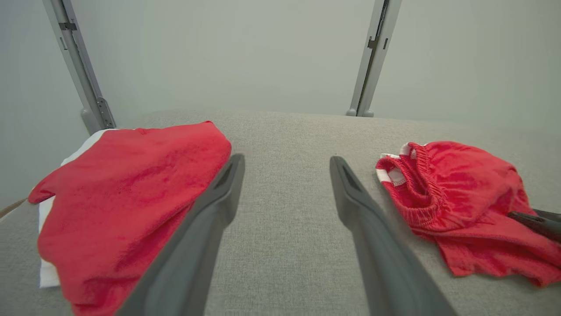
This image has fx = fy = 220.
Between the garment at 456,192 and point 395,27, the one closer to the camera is the garment at 456,192.
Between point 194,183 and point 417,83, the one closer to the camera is point 194,183.
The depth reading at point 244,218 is twenty-three centimetres.
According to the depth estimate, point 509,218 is twenty-one centimetres from the camera.
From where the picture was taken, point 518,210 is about twenty-two centimetres away.
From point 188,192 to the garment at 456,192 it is twenty-eight centimetres.
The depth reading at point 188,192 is twenty-one centimetres.
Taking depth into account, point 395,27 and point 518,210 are sixty-eight centimetres apart.
